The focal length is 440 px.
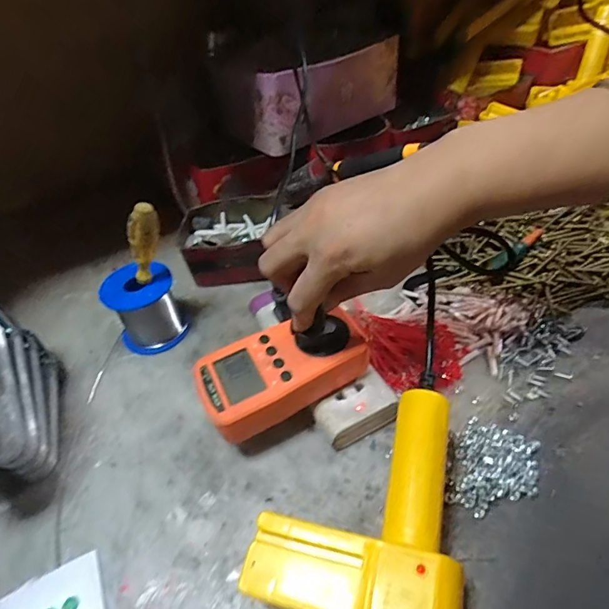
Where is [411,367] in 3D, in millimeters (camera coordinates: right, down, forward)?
(91, 53, 376)

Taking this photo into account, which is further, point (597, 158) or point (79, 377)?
point (79, 377)

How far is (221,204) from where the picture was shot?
1.690 feet

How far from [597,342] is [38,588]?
0.466 metres

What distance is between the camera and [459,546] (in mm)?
284

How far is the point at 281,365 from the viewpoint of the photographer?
0.326 m

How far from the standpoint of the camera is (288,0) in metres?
0.546

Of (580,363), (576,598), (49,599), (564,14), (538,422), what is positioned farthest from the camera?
(564,14)

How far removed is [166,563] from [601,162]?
0.350 m

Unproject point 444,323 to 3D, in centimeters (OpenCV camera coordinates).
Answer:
(13.0, 1.8, 41.2)

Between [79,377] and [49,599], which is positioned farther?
[79,377]

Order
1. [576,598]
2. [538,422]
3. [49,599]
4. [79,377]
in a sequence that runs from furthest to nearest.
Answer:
[79,377]
[538,422]
[49,599]
[576,598]

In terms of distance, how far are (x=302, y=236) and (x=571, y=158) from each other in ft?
0.479

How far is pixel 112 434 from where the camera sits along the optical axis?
1.202 ft

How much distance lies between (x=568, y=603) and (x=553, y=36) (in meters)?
0.726

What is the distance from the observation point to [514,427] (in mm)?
337

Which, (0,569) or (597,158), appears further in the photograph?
(0,569)

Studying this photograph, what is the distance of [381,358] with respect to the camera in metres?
0.388

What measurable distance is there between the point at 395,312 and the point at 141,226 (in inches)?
9.74

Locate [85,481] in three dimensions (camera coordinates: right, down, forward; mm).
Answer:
(-167, 135, 339)

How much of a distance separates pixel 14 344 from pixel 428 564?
1.090 ft

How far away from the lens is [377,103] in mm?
592

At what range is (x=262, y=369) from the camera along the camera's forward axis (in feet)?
1.076
